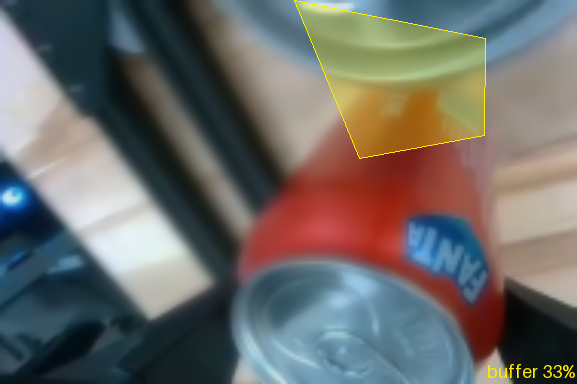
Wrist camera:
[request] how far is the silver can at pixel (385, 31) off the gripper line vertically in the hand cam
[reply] The up/down offset of the silver can at pixel (385, 31) from the tool axis, in the end effector's frame, is 6.1 cm up.
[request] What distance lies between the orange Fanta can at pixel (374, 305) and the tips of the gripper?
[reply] The gap between the jaw tips and the orange Fanta can at pixel (374, 305) is about 3.2 cm.
